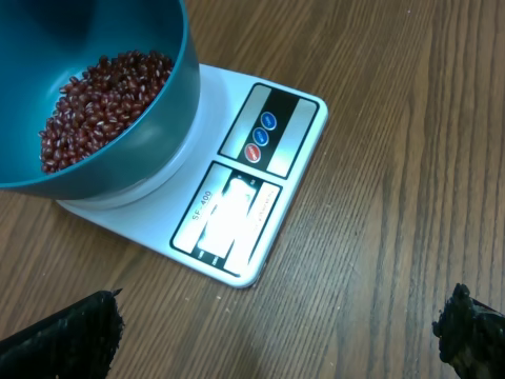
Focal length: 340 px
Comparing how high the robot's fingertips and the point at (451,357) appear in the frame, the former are higher.
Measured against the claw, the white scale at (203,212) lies left.
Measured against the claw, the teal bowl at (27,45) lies left.
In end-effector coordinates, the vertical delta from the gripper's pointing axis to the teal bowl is 6 cm up.
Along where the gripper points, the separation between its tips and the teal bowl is 20 cm.
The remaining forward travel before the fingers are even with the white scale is 13 cm.
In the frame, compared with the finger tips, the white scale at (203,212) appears higher.
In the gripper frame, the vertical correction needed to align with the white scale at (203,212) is 5 cm down.
